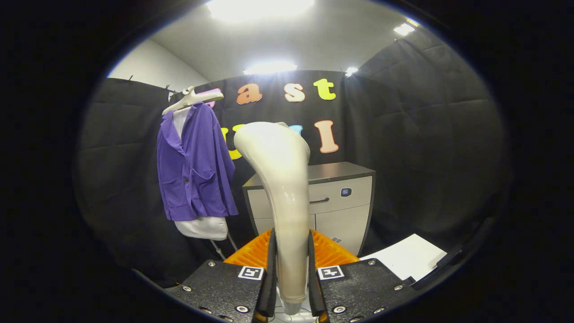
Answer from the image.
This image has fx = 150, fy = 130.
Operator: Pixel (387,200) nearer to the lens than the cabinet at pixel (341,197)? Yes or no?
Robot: No.
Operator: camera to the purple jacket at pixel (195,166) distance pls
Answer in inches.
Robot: ~19.6 inches.
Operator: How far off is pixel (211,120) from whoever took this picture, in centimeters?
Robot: ~53.0 centimeters.
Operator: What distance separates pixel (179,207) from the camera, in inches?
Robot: ~19.4 inches.
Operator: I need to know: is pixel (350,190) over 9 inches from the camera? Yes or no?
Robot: Yes.
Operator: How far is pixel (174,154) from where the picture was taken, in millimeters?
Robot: ~496 millimeters.
